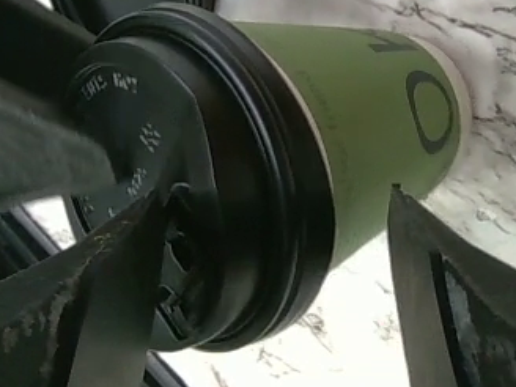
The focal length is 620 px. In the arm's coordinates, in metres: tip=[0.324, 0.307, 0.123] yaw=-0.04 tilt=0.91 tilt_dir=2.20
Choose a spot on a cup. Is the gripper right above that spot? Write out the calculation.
Cup: pixel (293, 123)
Going straight down, the gripper lands at: (274, 209)
Error right in the image ≈ 0.006 m
Error up in the image ≈ 0.021 m
Image right, in the arm's axes = (cos(yaw), sin(yaw)) = (cos(-0.04), sin(-0.04)) = (0.999, -0.040)
Image up, in the arm's axes = (-sin(yaw), cos(yaw)) = (0.040, 0.999)
Move = error right × image right + error up × image up = 0.006 × (0.999, -0.040) + 0.021 × (0.040, 0.999) = (0.007, 0.021) m
Target = tip + move = (0.324, 0.307) + (0.007, 0.021) = (0.331, 0.328) m
Distance to move = √(0.007² + 0.021²) = 0.022 m
Lined up (within 0.02 m)? 0.022 ≥ 0.02, so no
